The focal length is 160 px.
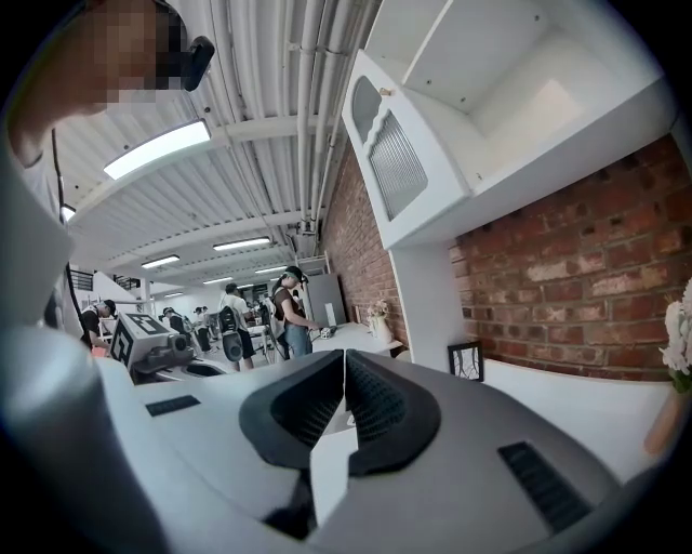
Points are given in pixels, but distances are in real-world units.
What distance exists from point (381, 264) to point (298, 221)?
2.622m

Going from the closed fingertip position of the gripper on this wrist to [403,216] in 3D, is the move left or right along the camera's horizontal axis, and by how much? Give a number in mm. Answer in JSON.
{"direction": "right", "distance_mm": 145}

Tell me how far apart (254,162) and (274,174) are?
363 millimetres

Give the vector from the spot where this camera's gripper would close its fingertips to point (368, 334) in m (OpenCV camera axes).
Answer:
(0.217, 0.501, 1.305)

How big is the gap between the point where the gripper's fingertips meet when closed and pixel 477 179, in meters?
0.339

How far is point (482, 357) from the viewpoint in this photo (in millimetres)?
406

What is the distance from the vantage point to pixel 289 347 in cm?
158.9

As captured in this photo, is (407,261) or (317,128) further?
(317,128)

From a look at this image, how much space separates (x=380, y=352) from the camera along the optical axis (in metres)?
0.997

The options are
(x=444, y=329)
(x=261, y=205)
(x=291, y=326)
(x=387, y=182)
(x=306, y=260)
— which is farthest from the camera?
(x=306, y=260)

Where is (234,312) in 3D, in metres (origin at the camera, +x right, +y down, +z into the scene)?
(-1.737, 0.611, 2.254)

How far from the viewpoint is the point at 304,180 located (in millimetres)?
1778

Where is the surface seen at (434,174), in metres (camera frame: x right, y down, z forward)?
(0.157, -0.173, 0.242)

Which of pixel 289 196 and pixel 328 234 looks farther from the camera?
pixel 328 234

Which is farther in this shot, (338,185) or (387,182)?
(338,185)

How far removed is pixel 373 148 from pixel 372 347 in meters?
1.118

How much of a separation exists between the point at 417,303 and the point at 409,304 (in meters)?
0.032

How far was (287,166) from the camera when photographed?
1950 millimetres

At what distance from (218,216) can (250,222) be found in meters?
0.621

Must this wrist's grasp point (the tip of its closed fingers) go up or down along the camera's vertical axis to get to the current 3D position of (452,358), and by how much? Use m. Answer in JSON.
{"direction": "down", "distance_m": 0.231}

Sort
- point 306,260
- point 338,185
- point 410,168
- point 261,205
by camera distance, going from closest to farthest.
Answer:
1. point 410,168
2. point 338,185
3. point 261,205
4. point 306,260

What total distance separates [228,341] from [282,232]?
102.25 inches

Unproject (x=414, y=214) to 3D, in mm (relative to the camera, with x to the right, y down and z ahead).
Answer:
(149, -125, 323)

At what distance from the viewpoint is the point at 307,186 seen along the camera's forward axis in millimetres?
1942

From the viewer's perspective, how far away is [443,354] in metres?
0.463

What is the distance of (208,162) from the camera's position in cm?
140.7

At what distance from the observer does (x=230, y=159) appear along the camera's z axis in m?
1.516
